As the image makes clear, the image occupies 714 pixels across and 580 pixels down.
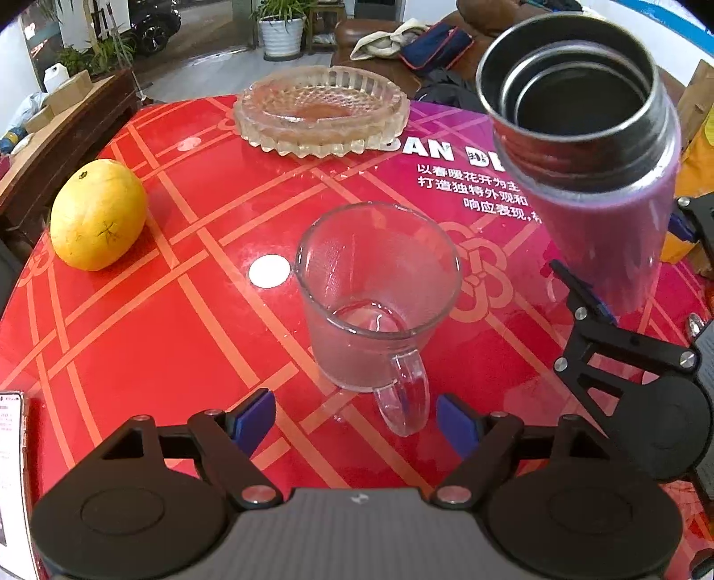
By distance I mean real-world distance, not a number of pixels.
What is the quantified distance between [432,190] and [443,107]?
204 millimetres

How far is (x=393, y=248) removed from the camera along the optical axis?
160mm

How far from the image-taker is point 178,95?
1834 mm

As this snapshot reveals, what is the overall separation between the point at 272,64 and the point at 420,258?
2.938 metres

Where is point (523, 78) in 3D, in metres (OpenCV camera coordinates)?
(0.060, -0.087, 0.087)

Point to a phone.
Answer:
(11, 473)

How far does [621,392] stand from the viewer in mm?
109

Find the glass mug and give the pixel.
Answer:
(379, 295)

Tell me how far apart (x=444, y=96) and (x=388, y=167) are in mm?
728

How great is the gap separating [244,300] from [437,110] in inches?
14.26

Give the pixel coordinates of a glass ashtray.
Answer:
(321, 112)

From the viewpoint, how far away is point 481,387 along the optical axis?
209mm

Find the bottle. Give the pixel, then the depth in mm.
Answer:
[625,232], 83 mm

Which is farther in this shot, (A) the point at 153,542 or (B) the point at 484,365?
(B) the point at 484,365

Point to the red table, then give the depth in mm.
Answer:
(134,339), 204 mm

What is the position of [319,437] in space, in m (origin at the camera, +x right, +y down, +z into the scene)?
(-0.023, 0.071, 0.188)

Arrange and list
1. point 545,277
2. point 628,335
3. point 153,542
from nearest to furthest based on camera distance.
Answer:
point 153,542, point 628,335, point 545,277

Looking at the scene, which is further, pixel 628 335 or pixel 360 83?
pixel 360 83

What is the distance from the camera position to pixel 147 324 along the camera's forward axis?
210 mm

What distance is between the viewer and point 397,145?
1.073 ft

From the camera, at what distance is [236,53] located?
230.8 cm

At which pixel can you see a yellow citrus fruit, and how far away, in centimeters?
(98,214), 18.0 centimeters

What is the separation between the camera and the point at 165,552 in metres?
0.038
